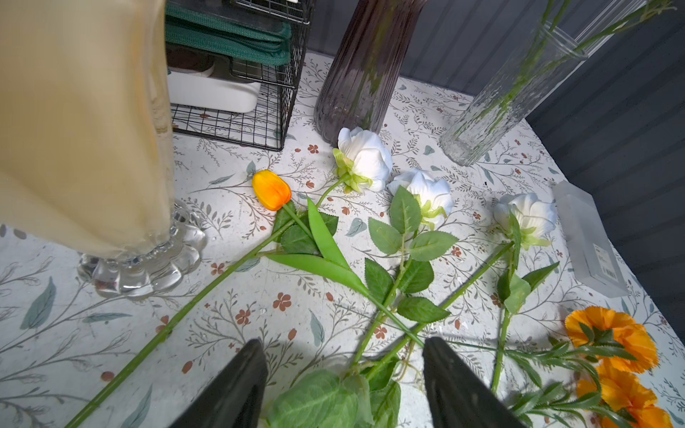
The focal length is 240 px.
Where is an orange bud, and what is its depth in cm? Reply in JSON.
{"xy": [272, 189], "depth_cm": 25.5}
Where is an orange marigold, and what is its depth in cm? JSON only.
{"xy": [598, 317], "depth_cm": 30.8}
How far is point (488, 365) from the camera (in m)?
0.271
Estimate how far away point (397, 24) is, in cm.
24.6
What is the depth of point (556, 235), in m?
0.434
